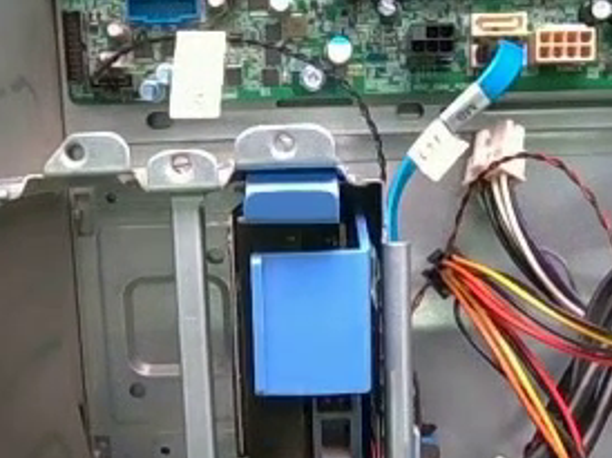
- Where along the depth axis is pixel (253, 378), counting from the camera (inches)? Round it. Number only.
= 6
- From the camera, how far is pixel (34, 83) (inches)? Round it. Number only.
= 11
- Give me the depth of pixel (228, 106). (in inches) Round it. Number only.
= 12
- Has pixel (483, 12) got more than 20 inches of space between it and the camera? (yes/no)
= no
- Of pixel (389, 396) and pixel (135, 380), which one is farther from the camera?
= pixel (135, 380)
